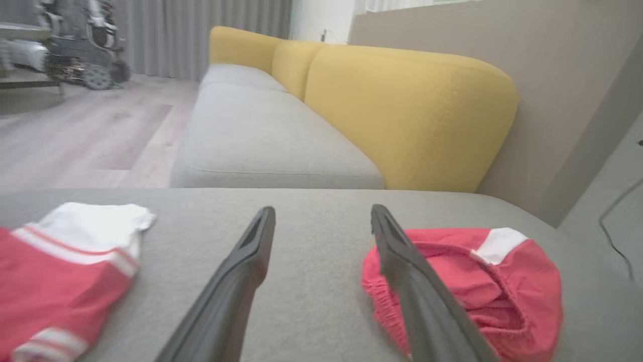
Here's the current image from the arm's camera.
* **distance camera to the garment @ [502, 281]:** 22.8 centimetres
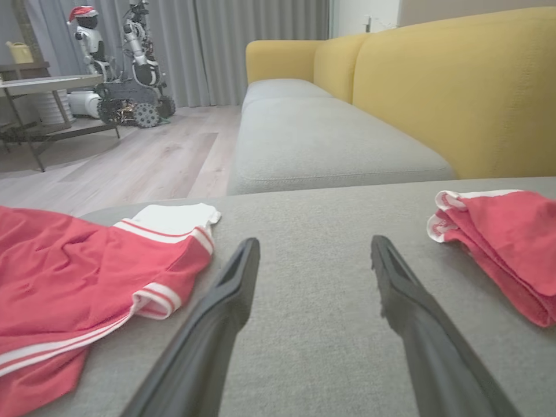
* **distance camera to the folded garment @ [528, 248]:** 21.1 centimetres
